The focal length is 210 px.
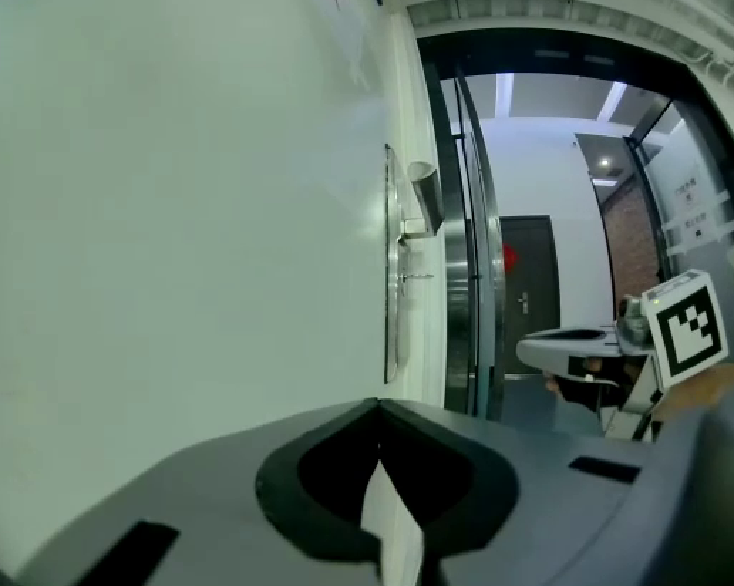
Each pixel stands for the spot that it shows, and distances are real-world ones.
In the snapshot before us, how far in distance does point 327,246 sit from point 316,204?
0.032 metres

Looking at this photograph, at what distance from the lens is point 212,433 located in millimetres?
70

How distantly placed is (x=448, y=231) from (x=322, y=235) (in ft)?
1.790

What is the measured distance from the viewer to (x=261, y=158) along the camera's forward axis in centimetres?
9.5

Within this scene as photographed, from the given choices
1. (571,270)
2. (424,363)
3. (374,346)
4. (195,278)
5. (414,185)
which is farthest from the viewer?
(571,270)

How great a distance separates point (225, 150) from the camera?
0.250 ft

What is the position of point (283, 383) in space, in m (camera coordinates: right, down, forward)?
(-0.046, 0.050, 0.110)

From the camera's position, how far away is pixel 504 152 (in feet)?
9.451

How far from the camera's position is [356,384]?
0.189 metres

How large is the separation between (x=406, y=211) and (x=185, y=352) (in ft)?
1.024

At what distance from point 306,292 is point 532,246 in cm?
360.0

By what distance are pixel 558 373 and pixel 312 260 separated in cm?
22.6

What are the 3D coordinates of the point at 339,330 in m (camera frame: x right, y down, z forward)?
(-0.022, 0.030, 0.167)

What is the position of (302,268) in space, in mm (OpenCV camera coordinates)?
(-40, -15, 130)

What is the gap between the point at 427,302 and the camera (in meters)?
0.338

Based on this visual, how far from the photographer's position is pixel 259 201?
9.7 cm

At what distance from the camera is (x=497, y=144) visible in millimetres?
2932

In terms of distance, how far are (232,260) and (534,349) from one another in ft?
0.802

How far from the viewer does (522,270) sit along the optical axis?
268.6 cm

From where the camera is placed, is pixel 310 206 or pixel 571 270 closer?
pixel 310 206

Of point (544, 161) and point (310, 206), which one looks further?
point (544, 161)

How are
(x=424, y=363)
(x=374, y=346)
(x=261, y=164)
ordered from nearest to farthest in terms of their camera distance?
1. (x=261, y=164)
2. (x=374, y=346)
3. (x=424, y=363)

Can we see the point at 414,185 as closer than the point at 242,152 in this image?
No
